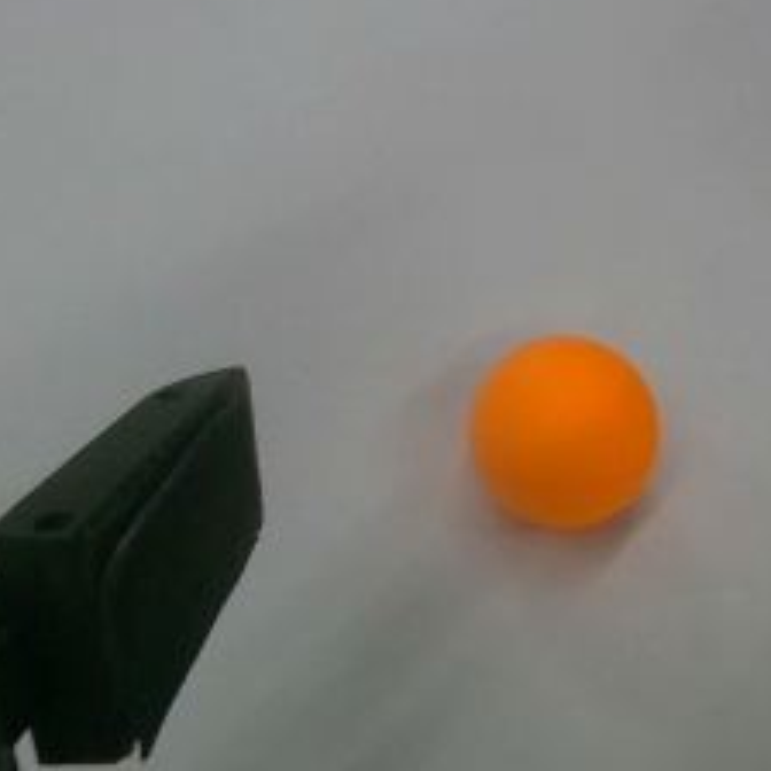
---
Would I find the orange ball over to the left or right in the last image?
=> right
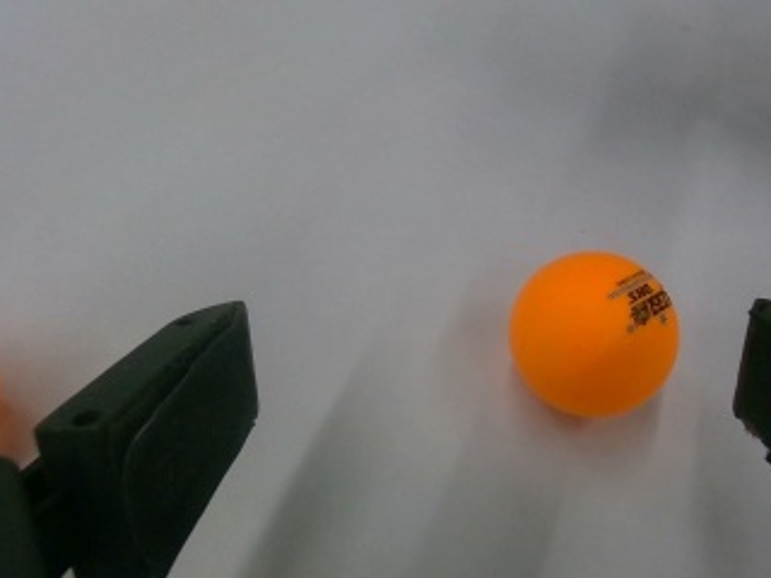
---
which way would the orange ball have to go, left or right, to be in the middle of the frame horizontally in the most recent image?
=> left
